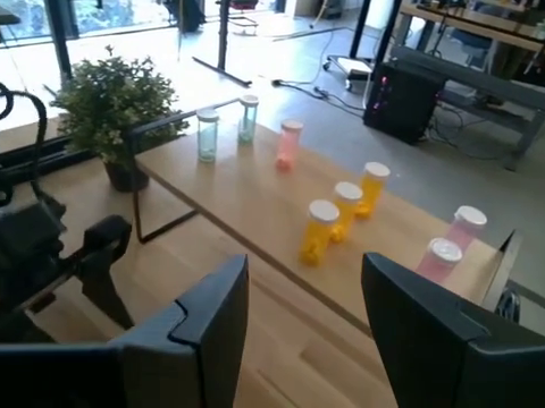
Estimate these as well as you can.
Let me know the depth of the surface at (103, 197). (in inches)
23.8 in.
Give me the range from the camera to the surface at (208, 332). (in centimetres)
6.2 cm.
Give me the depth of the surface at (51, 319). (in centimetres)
42.8 cm.
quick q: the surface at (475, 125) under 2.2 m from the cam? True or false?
False.
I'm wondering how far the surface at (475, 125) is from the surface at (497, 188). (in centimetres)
98.5 cm.
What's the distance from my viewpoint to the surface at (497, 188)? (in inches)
95.1 in.
